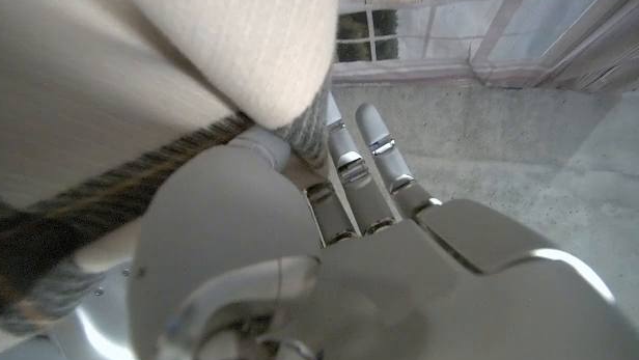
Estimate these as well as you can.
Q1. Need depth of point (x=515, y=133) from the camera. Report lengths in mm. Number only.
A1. 685

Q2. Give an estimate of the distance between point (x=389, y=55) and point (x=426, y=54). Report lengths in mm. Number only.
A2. 90

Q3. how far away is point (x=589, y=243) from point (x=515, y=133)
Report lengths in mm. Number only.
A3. 317

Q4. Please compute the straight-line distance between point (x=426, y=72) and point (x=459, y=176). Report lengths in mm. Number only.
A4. 301

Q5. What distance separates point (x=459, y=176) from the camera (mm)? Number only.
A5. 705

